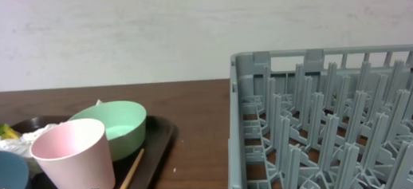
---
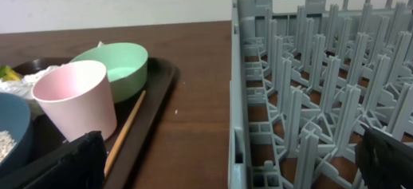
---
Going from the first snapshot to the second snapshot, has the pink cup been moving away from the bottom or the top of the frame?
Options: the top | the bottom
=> the bottom
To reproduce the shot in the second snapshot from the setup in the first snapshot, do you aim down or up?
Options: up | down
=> down
